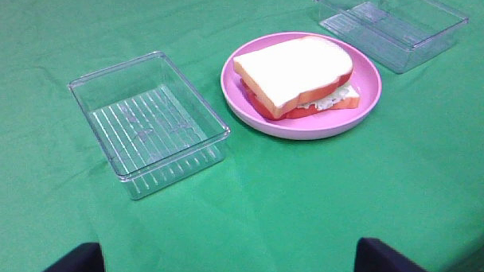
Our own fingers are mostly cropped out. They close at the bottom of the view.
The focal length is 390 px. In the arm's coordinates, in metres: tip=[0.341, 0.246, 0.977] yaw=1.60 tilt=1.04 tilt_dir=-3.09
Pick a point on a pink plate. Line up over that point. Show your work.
Pink plate: pixel (329, 122)
Where the gripper would land: below the picture
Offset right in the picture ≈ 0.126 m
Offset up in the picture ≈ 0.305 m
Picture right, in the arm's axes = (cos(yaw), sin(yaw)) = (cos(1.60), sin(1.60)) = (-0.029, 1.000)
Picture up, in the arm's axes = (-sin(yaw), cos(yaw)) = (-1.000, -0.029)
Move = offset right × picture right + offset up × picture up = 0.126 × (-0.029, 1.000) + 0.305 × (-1.000, -0.029) = (-0.309, 0.117) m
Target = tip + move = (0.341, 0.246) + (-0.309, 0.117) = (0.032, 0.363) m
Distance to move = √((-0.309)² + 0.117²) = 0.330 m
Already lined up (within 0.02 m)? 0.330 ≥ 0.02, so no
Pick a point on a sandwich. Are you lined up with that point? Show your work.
Sandwich: pixel (295, 78)
Where the gripper would land: below the picture
Offset right in the picture ≈ 0.083 m
Offset up in the picture ≈ 0.346 m
Picture right, in the arm's axes = (cos(yaw), sin(yaw)) = (cos(1.60), sin(1.60)) = (-0.029, 1.000)
Picture up, in the arm's axes = (-sin(yaw), cos(yaw)) = (-1.000, -0.029)
Move = offset right × picture right + offset up × picture up = 0.083 × (-0.029, 1.000) + 0.346 × (-1.000, -0.029) = (-0.348, 0.073) m
Target = tip + move = (0.341, 0.246) + (-0.348, 0.073) = (-0.007, 0.319) m
Distance to move = √((-0.348)² + 0.073²) = 0.356 m
Lined up (within 0.02 m)? 0.356 ≥ 0.02, so no
